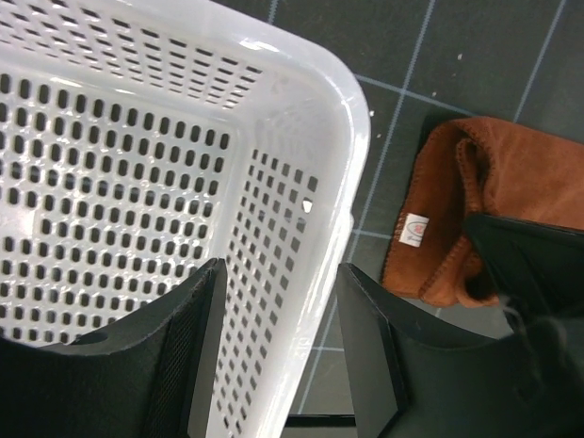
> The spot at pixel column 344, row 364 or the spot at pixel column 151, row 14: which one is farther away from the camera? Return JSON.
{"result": "spot at pixel column 344, row 364"}
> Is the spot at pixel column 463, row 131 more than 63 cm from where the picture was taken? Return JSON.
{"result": false}
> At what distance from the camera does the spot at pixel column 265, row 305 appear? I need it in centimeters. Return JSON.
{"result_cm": 20.3}
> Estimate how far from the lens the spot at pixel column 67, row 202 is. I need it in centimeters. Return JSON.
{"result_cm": 22.8}
